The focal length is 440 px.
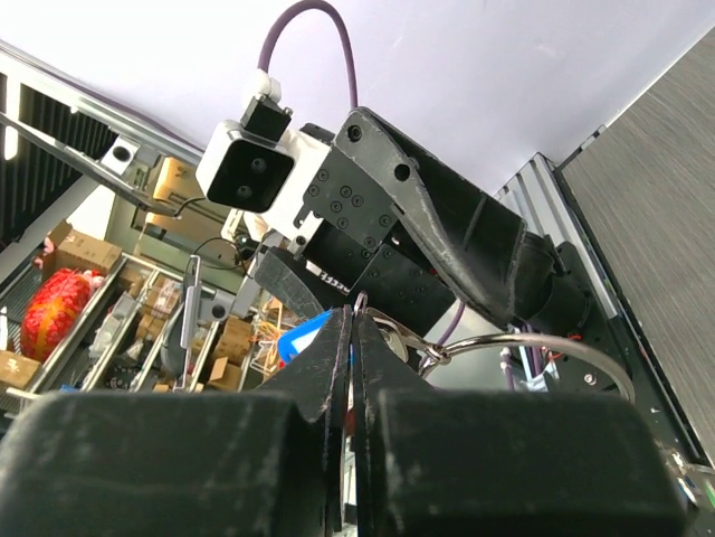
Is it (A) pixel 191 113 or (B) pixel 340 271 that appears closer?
(B) pixel 340 271

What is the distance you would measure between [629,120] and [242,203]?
0.521 m

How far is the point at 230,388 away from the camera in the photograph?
11.995 feet

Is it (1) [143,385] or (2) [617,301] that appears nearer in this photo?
(2) [617,301]

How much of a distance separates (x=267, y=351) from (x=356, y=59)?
3.281 m

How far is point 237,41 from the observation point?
0.601 meters

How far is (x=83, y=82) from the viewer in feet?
2.178

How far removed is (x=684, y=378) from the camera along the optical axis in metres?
0.361

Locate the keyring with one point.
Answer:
(559, 341)

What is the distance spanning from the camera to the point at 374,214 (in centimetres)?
23.0

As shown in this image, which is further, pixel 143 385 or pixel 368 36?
pixel 143 385

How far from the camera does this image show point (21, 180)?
343.5 cm

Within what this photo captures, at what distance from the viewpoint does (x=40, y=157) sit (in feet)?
11.620

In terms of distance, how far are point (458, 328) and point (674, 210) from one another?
0.330m

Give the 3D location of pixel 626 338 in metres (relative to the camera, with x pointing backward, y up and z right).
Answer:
(-0.421, -0.068, 0.259)

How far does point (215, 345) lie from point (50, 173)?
2.046 metres

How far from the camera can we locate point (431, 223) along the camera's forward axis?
17.9 cm

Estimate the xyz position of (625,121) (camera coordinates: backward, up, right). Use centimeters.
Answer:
(-55.0, 18.6, 33.7)
